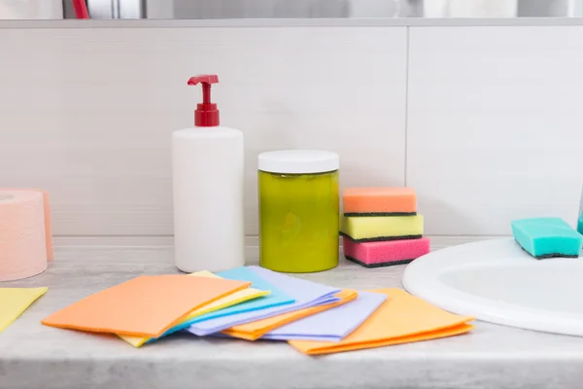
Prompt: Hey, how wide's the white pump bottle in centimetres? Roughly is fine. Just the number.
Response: 8

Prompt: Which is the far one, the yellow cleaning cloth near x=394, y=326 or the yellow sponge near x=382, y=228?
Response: yellow sponge

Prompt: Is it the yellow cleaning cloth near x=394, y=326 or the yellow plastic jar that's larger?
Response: yellow cleaning cloth

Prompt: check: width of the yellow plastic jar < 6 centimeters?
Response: no

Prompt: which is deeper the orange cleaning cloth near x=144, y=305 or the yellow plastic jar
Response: yellow plastic jar

